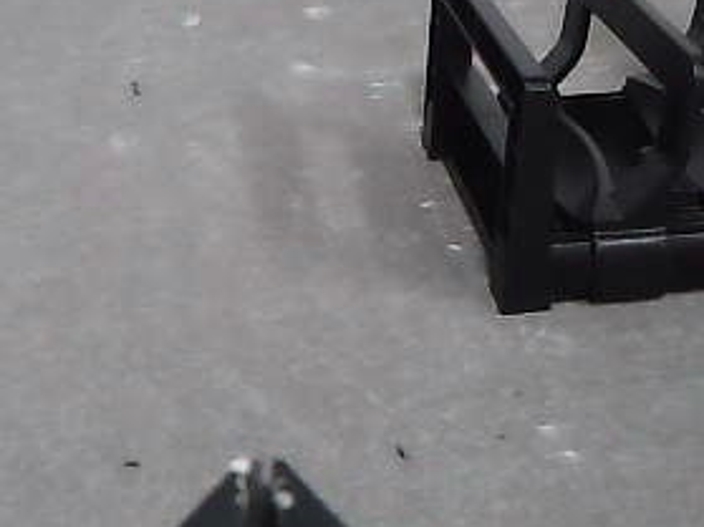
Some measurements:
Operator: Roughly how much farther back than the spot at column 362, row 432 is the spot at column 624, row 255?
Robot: 4.9 cm
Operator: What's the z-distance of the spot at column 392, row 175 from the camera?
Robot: 44.3 cm
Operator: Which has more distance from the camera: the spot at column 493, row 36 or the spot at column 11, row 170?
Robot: the spot at column 11, row 170
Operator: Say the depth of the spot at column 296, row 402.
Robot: 32.8 cm
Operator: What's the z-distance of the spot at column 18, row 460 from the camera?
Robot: 30.4 cm
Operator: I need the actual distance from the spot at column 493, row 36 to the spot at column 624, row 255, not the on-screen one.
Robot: 8.0 cm
